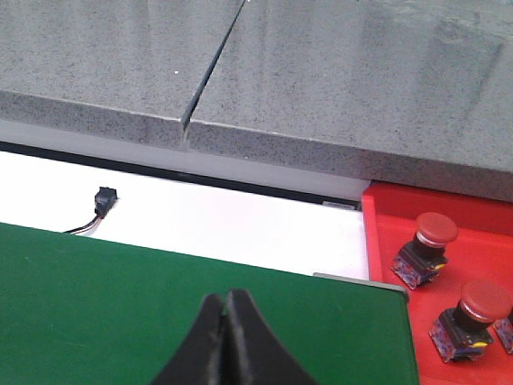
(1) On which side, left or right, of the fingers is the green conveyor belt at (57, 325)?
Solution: left
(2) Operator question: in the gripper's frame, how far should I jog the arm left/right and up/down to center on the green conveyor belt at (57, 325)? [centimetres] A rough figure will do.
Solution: 12 centimetres left; 12 centimetres down
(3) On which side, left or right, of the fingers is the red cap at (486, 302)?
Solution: right
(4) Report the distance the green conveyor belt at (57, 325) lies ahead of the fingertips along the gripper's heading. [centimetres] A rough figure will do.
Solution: 17 centimetres
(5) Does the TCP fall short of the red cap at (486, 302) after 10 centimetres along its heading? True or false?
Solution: true
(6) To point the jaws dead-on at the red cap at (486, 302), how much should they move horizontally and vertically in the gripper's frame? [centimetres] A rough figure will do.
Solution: 20 centimetres right; 12 centimetres down
